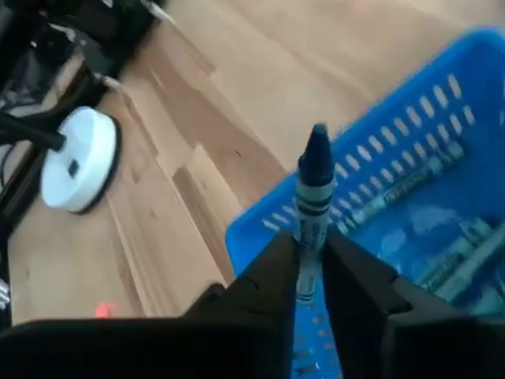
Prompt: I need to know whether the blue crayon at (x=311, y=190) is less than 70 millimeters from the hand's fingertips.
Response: Yep.

